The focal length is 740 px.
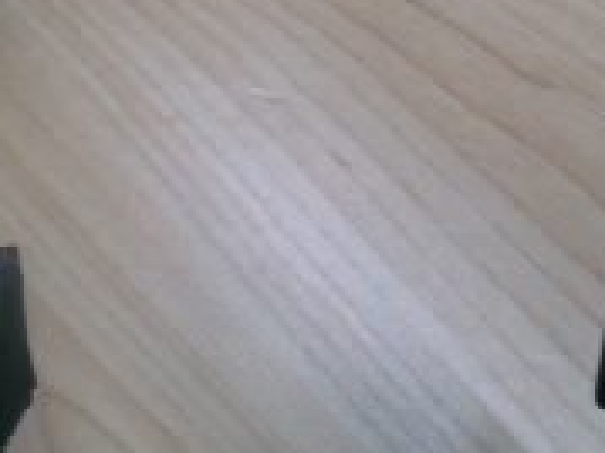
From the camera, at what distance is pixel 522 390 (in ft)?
0.458

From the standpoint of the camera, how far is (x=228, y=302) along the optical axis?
0.496ft

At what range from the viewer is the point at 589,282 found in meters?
0.149

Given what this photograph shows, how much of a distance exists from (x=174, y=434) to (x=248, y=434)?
14mm

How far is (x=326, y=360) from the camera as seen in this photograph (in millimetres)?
144

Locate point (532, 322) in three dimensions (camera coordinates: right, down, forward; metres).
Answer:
(0.044, 0.019, 0.146)

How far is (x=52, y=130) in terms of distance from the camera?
0.573 ft

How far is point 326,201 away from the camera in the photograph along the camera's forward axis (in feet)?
0.529

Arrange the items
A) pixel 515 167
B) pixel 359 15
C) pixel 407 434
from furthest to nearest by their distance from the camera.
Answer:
pixel 359 15 → pixel 515 167 → pixel 407 434

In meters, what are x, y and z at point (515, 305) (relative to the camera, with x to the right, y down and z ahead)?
(0.042, 0.016, 0.148)

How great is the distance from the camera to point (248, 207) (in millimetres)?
161

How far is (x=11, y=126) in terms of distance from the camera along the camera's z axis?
176mm

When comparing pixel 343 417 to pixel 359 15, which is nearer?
pixel 343 417

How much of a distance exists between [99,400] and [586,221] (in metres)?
0.105

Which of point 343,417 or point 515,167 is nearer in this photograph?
point 343,417

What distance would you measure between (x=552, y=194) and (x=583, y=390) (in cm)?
4.2

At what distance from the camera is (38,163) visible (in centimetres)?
17.0

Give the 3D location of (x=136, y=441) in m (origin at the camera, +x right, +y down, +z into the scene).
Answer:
(-0.032, 0.041, 0.139)

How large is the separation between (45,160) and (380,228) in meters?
0.080

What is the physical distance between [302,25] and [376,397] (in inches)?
3.75

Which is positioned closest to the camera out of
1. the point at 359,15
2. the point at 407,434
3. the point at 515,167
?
the point at 407,434

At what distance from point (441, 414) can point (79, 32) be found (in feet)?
0.427

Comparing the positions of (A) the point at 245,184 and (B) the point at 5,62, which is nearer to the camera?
(A) the point at 245,184
